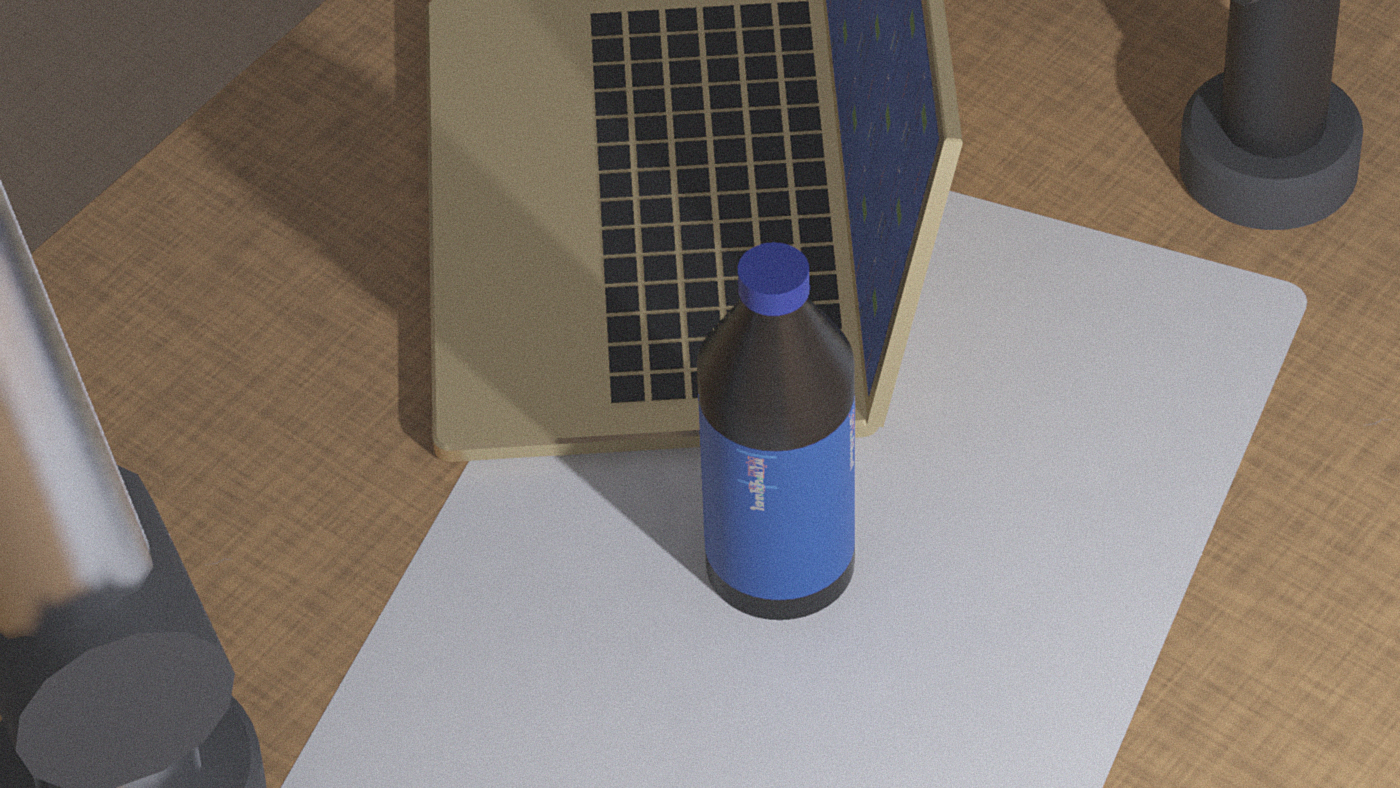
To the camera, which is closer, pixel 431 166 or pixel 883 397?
pixel 883 397

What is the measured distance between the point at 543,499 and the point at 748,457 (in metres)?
0.16

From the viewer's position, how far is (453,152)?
2124 millimetres

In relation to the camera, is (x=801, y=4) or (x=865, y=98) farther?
(x=801, y=4)

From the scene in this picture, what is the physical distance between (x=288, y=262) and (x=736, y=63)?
249mm

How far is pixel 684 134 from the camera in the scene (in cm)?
212.6

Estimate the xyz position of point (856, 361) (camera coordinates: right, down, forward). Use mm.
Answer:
(74, -15, 2024)

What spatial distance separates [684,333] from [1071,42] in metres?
0.28

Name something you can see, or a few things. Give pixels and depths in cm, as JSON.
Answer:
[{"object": "bottle", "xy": [777, 444], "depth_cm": 184.8}]

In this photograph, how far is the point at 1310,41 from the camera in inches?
79.42

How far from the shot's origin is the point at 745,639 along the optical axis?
6.338 ft

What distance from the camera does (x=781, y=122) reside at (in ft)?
6.99

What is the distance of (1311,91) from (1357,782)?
35.8cm

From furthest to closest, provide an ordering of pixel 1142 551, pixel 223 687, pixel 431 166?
1. pixel 431 166
2. pixel 1142 551
3. pixel 223 687

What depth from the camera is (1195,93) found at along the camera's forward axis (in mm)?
2107

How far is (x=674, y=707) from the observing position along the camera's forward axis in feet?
6.26

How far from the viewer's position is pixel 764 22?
2177mm

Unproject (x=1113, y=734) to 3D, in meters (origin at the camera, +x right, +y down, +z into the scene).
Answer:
(0.181, 0.149, 1.891)
